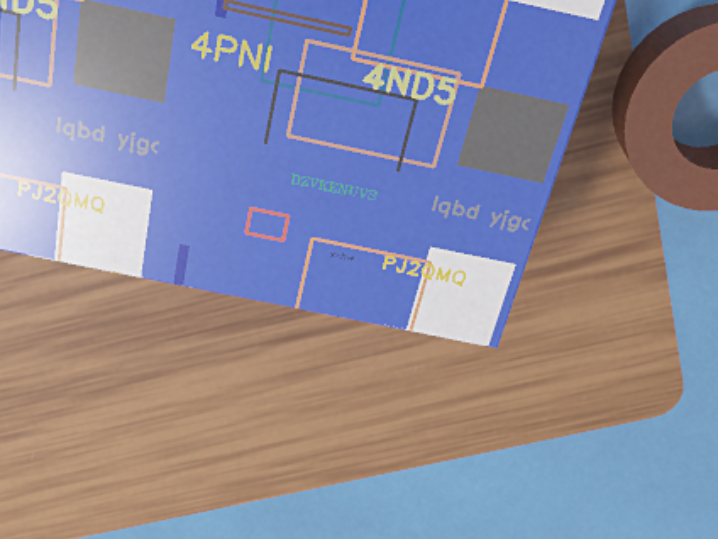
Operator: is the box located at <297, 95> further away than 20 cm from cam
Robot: yes
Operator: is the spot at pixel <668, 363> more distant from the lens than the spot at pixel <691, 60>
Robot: yes
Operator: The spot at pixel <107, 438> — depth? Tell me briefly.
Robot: Somewhere near 40.3 cm.
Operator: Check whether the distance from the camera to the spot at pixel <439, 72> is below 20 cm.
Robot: no
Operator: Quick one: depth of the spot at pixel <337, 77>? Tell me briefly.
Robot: 27.7 cm or so.
